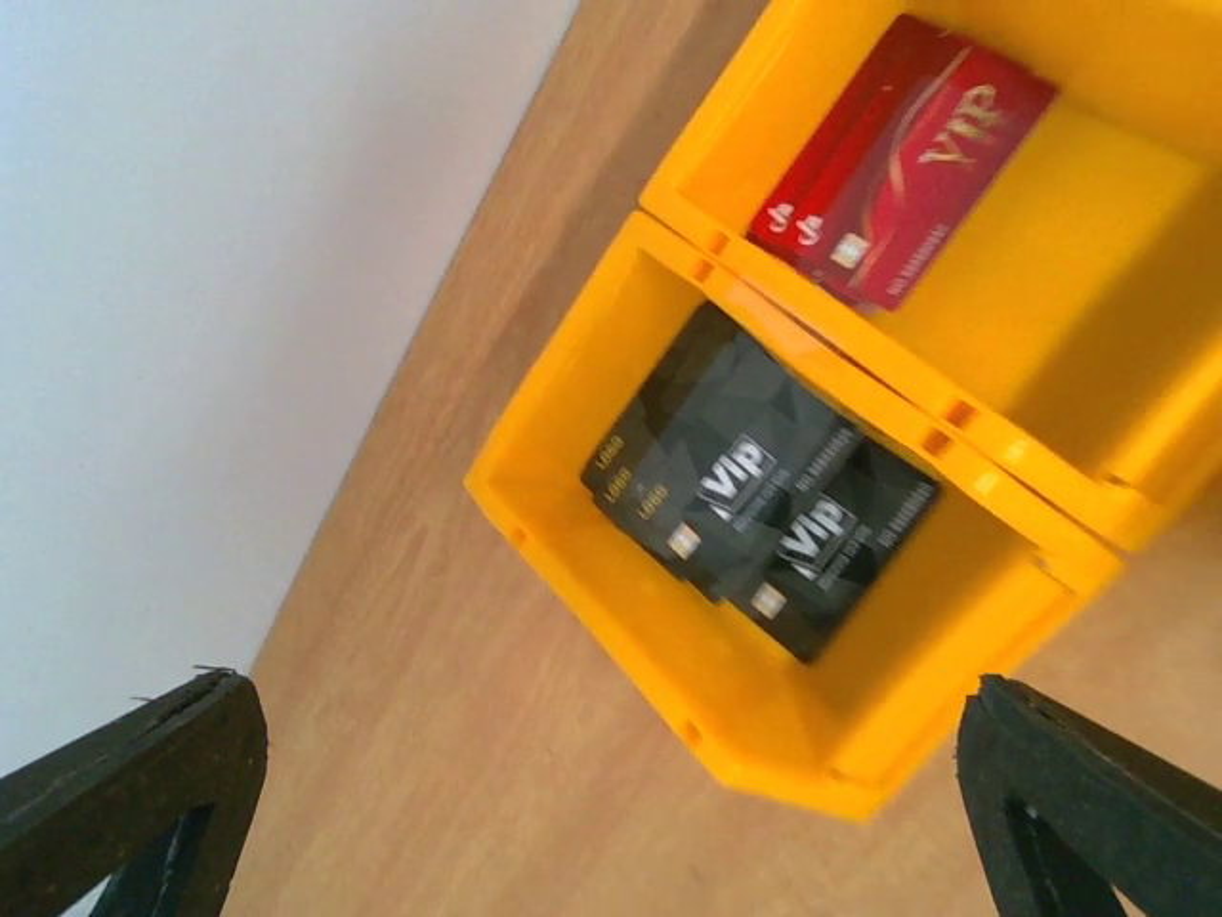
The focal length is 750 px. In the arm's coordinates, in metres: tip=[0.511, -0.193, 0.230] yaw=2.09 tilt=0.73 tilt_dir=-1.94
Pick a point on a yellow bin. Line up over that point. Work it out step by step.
Yellow bin: at (1058, 335)
Spot straight below the gripper: (884, 594)
Error right in the image ≈ 0.058 m
Error up in the image ≈ 0.090 m
Image right, in the arm's axes = (cos(yaw), sin(yaw)) = (cos(2.09), sin(2.09)) = (-0.496, 0.868)
Image up, in the arm's axes = (-sin(yaw), cos(yaw)) = (-0.868, -0.496)
Move = error right × image right + error up × image up = 0.058 × (-0.496, 0.868) + 0.090 × (-0.868, -0.496) = (-0.107, 0.006) m
Target = tip + move = (0.511, -0.193) + (-0.107, 0.006) = (0.404, -0.187) m
Length of the move = √((-0.107)² + 0.006²) = 0.107 m
Lined up to begin with (within 0.02 m)? 0.107 ≥ 0.02, so no
